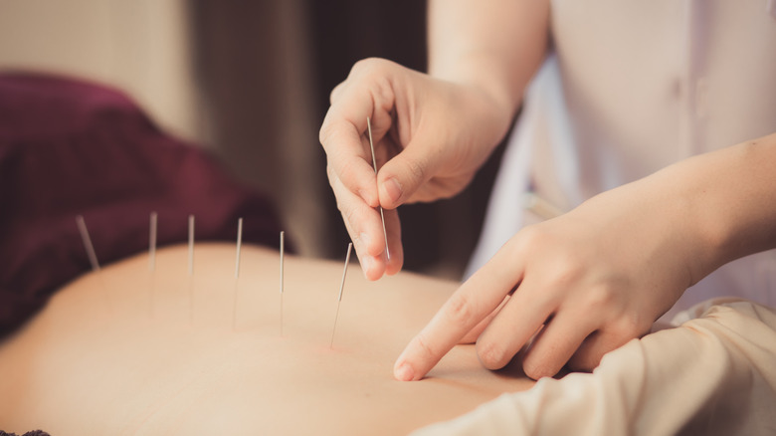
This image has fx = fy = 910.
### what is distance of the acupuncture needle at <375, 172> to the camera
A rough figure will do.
38 cm.

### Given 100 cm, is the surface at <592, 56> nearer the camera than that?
Yes.

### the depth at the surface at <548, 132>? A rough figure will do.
57 cm.

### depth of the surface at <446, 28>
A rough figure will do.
52 cm.

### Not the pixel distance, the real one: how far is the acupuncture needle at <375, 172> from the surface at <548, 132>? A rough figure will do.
22 cm.

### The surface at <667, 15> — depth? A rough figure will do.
46 cm.

